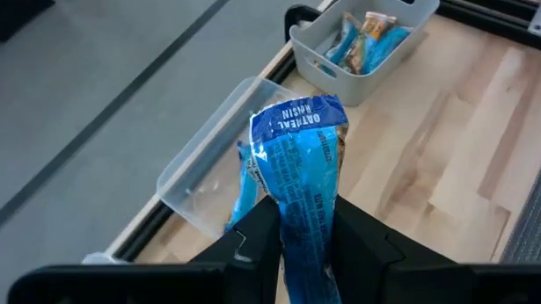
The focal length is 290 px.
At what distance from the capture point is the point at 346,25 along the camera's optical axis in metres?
0.47

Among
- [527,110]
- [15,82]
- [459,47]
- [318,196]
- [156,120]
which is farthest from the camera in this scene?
[15,82]

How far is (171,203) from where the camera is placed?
339mm

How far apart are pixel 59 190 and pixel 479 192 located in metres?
1.66

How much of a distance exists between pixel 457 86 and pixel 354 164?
8.26 inches

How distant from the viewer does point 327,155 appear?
0.09 meters

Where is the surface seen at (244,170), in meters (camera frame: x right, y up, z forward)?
(-0.034, -0.024, 0.372)

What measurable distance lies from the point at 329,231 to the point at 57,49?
2.32 metres

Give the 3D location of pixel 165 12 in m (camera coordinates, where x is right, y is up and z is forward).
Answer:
(-0.679, 0.905, 1.862)

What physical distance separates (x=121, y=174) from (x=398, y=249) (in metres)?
1.52

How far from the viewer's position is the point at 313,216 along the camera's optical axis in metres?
0.09

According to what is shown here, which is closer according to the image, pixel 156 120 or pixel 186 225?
pixel 186 225

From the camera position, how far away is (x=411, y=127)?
0.41 m

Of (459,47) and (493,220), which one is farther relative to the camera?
(459,47)

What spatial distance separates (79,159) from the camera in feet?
4.77

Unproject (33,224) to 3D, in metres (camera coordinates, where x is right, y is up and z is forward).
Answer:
(-1.095, -0.336, 1.327)

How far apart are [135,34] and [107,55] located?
0.22 m

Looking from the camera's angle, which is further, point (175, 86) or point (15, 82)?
point (15, 82)

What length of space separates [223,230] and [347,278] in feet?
0.97

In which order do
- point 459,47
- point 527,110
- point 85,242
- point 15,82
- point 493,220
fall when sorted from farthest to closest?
point 15,82
point 85,242
point 459,47
point 527,110
point 493,220

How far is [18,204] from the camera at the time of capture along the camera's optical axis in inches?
54.52

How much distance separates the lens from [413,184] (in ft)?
1.22

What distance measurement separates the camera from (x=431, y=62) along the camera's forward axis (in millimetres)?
450
